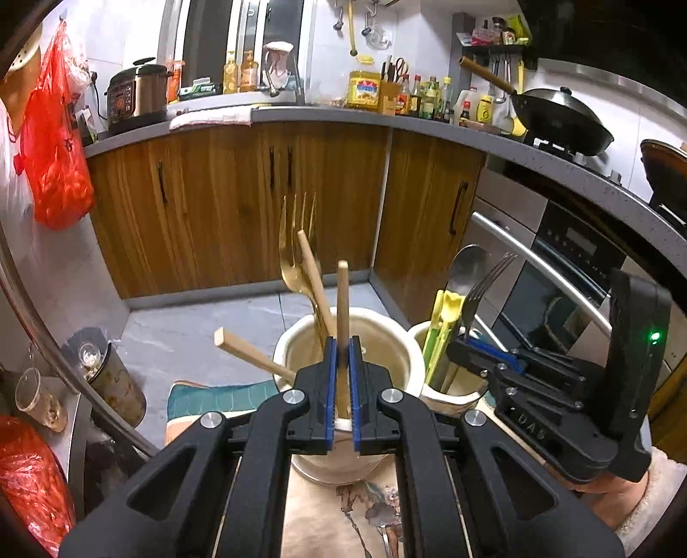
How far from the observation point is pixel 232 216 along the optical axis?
0.89 meters

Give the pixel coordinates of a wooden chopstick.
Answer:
(342, 300)

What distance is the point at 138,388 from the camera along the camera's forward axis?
64.5 cm

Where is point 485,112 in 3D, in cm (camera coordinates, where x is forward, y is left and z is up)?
(90.1, -67.0, 78.4)

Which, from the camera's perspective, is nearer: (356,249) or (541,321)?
(541,321)

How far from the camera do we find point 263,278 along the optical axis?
1.09 m

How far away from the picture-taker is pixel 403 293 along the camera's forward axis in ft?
3.21

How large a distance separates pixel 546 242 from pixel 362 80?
44.14 inches

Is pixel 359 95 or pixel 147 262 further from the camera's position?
pixel 359 95

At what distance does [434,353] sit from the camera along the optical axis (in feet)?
0.67

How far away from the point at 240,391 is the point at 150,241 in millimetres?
877

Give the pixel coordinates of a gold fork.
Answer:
(296, 249)

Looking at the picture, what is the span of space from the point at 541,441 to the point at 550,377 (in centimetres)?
7.6

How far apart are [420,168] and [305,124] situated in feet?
1.33

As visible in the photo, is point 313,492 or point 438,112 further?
point 438,112

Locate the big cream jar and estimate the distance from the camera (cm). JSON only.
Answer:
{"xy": [386, 339], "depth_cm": 16.3}

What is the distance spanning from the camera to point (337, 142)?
33.14 inches

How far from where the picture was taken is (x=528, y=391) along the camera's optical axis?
115 millimetres

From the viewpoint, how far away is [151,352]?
827 mm

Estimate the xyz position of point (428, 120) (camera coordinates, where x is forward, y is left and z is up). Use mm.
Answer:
(618, -247, 455)
